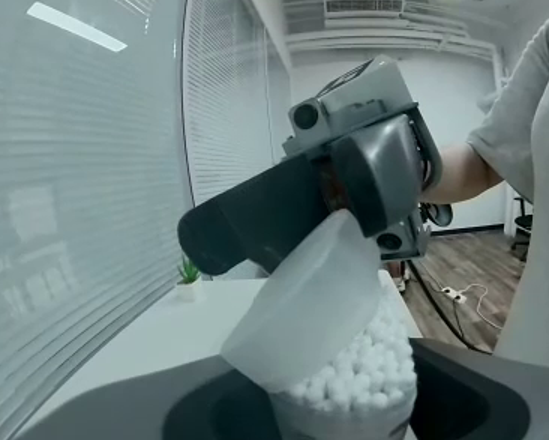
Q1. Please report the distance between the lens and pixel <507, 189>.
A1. Somewhere near 208.2 centimetres.

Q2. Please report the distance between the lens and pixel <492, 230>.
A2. Somewhere near 245.4 centimetres.

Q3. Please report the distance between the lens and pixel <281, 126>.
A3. Somewhere near 208.7 centimetres.

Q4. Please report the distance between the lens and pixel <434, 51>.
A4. Somewhere near 224.9 centimetres.

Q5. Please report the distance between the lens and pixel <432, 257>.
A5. Somewhere near 213.2 centimetres.

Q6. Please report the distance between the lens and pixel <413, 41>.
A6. Somewhere near 201.2 centimetres.

